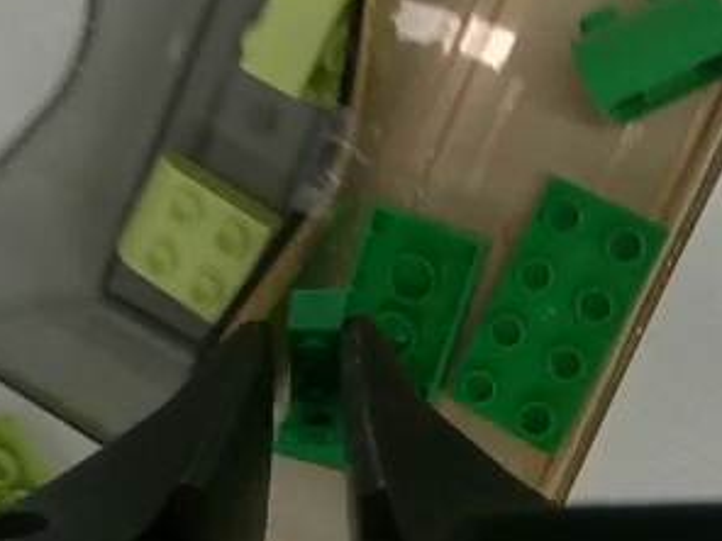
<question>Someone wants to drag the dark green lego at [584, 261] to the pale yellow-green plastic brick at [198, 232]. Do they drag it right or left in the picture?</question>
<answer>left</answer>
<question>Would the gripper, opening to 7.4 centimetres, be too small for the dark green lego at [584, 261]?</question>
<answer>no</answer>
